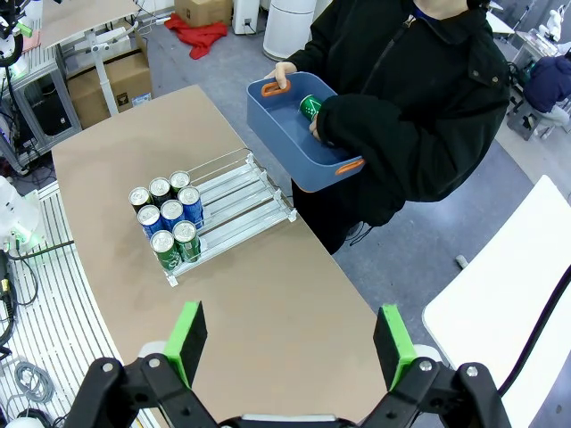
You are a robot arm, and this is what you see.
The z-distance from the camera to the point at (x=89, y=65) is 1752 mm.
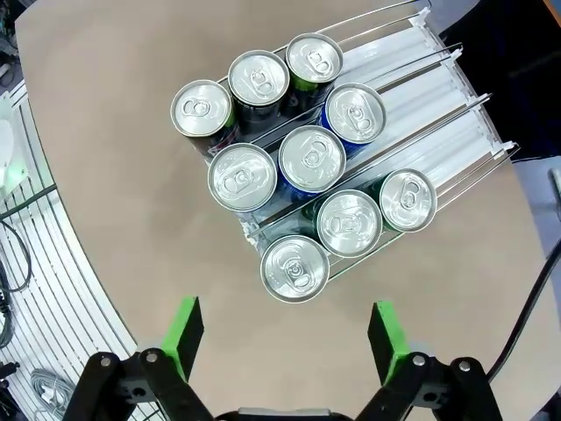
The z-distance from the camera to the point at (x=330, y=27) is 374 mm.
